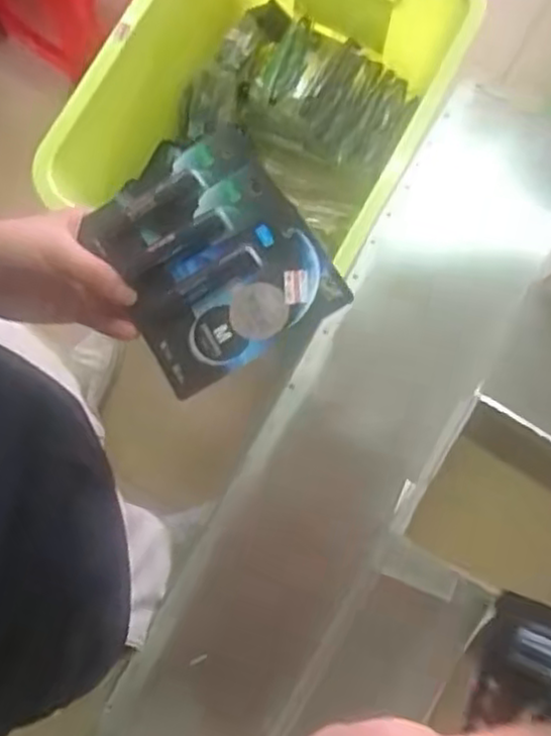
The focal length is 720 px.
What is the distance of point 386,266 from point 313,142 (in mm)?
372

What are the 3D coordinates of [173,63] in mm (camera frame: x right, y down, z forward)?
(-148, -443, 1041)

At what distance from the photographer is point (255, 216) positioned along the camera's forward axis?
491 millimetres

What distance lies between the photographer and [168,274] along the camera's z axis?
1.587 ft

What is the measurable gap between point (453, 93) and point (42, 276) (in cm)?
53.7

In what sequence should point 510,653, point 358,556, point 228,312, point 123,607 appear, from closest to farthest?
point 510,653
point 228,312
point 123,607
point 358,556

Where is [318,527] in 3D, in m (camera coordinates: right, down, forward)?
(0.045, 0.165, 0.741)

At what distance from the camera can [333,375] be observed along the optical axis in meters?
0.750

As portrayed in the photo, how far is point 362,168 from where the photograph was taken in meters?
1.050

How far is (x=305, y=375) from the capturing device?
2.435 ft

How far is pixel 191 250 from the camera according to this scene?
19.22 inches

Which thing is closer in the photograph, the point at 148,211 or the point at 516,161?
the point at 148,211

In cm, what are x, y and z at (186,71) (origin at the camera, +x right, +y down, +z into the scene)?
(-12.9, -43.1, 104.1)

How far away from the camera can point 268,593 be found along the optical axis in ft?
2.379

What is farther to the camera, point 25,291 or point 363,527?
point 363,527

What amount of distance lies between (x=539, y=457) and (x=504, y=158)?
0.325 meters

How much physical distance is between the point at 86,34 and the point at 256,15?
564 mm

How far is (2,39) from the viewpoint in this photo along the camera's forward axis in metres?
1.646

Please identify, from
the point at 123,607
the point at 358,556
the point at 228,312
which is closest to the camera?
the point at 228,312

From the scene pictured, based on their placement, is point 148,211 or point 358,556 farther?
point 358,556

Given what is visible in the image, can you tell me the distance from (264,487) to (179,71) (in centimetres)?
64.2

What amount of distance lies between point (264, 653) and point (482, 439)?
30.5 cm

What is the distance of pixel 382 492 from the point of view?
28.99 inches
